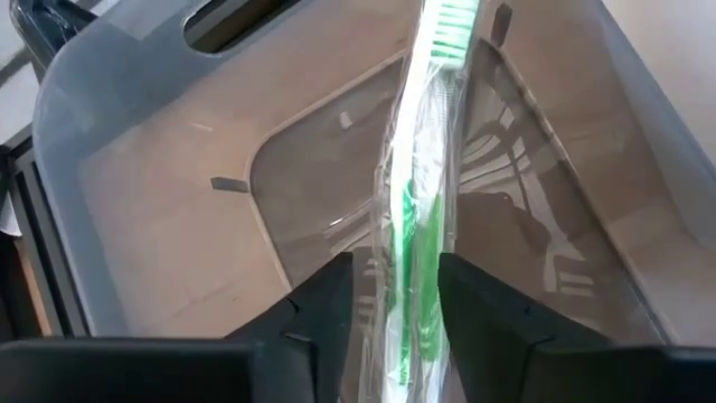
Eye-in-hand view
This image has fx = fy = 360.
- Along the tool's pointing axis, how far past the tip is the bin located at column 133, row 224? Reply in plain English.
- It's 7.1 centimeters.
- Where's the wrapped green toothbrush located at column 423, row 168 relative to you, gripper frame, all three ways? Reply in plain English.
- Head 0.9 centimeters to the right, 2.7 centimeters up and 1.4 centimeters forward.
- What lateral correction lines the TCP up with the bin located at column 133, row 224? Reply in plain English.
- Roughly 12.6 centimeters to the left.
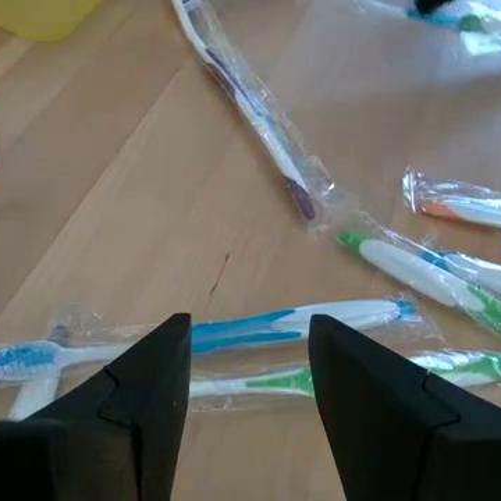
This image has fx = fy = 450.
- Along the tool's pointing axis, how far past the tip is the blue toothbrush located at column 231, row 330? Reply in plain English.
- It's 6.5 centimeters.
